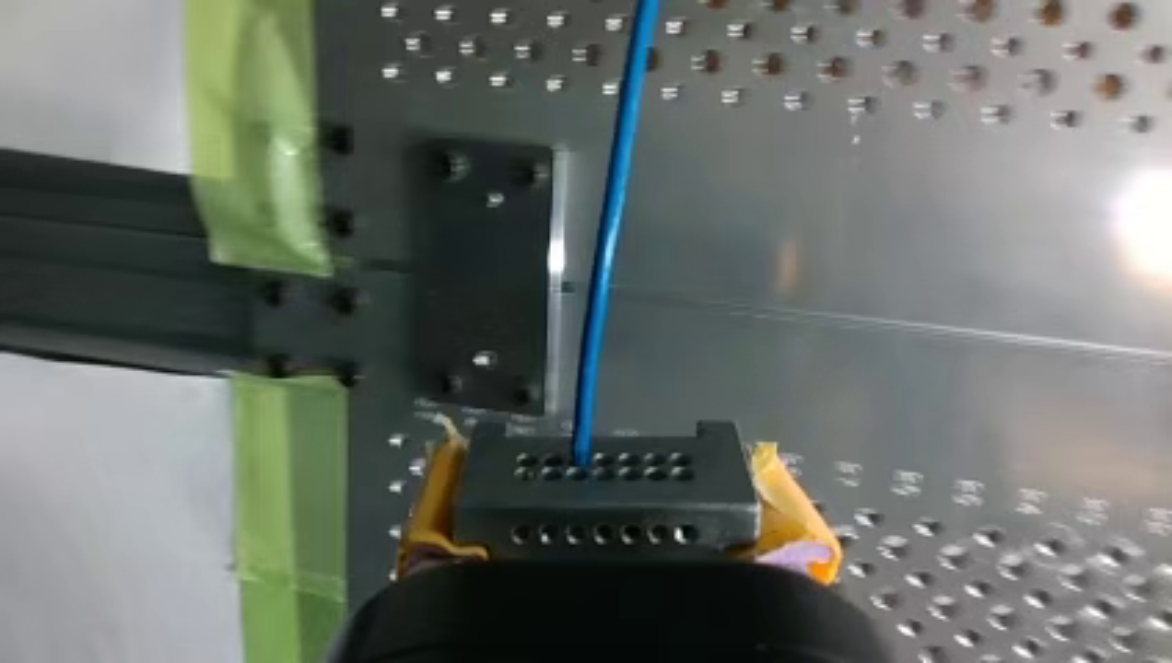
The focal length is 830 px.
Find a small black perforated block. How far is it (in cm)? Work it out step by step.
Position in the image: (662, 498)
Edges: (457, 491), (753, 491)
Size in pixels = 753 - 457 = 296 px
Real size ~ 3.9 cm
Distance = focal length * real size / size in pixels = 830 * 3.9 / 296 = 10.9 cm
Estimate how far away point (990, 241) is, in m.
0.267
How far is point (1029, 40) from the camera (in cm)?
25.2
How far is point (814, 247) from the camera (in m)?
0.280
